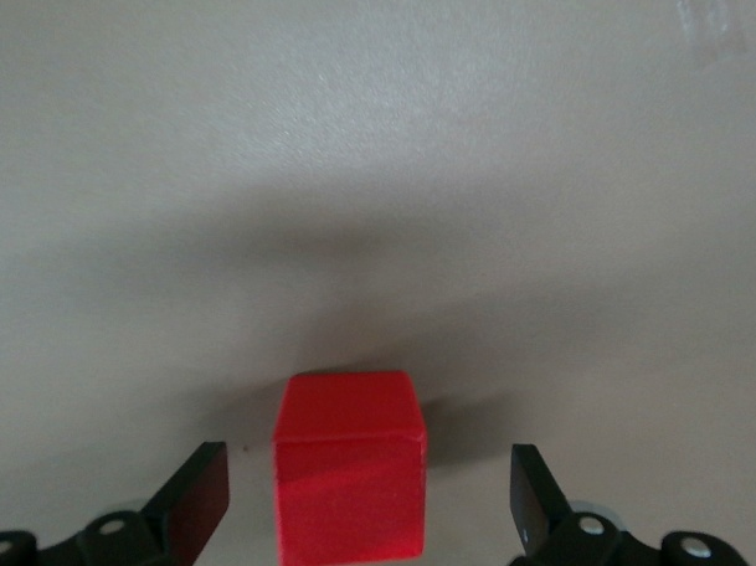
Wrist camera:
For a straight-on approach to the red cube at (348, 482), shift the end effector 7 mm to the left and 5 mm down.
